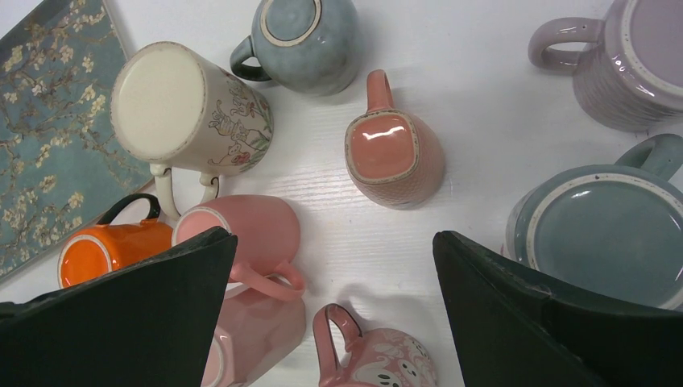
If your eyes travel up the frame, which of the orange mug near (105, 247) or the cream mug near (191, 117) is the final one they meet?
the cream mug
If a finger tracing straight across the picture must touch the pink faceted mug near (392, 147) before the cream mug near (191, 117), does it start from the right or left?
right
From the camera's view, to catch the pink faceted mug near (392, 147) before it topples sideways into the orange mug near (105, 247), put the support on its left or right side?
left
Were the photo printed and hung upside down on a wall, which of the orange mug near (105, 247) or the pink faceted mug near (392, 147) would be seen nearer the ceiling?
the orange mug
